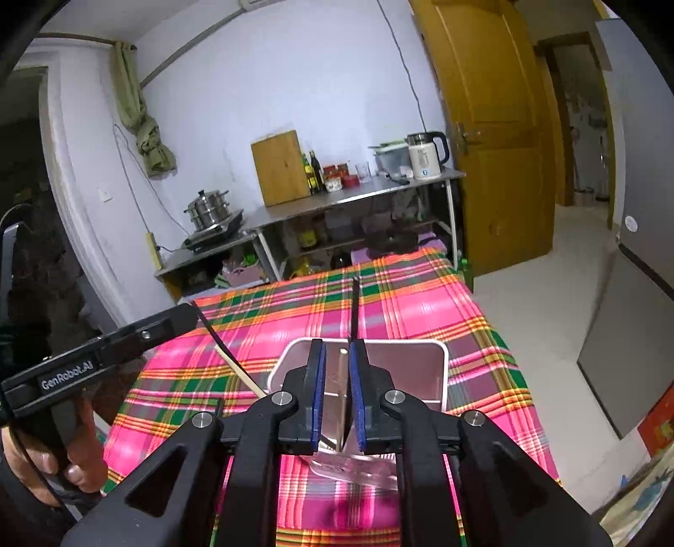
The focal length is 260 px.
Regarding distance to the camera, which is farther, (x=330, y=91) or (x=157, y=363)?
(x=330, y=91)

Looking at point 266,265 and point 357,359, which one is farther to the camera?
point 266,265

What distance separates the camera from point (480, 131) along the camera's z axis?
107.0cm

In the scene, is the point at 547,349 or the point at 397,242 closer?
the point at 547,349

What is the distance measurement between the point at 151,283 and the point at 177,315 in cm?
149.1

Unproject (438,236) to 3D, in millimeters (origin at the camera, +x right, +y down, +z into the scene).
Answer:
(608, -270, 1422)

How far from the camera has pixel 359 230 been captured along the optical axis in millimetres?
1591

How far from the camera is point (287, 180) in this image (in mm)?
1491

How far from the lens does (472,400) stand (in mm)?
257

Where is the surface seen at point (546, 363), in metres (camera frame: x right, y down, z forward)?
(0.992, 0.378, 0.867)

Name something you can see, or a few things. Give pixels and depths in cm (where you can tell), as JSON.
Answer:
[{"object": "black chopstick", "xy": [355, 312]}, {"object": "shiny metal utensil handle", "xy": [343, 393]}, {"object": "wooden chopstick", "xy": [240, 370]}, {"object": "holder", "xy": [442, 379], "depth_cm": 17.5}]

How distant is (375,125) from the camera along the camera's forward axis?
138.2 cm

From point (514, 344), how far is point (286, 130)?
1.760m

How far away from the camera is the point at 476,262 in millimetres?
1473

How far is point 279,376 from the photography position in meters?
0.224

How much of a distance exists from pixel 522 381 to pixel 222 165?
180.9cm

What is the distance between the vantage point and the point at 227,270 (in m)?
1.361

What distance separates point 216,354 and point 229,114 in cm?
153.7
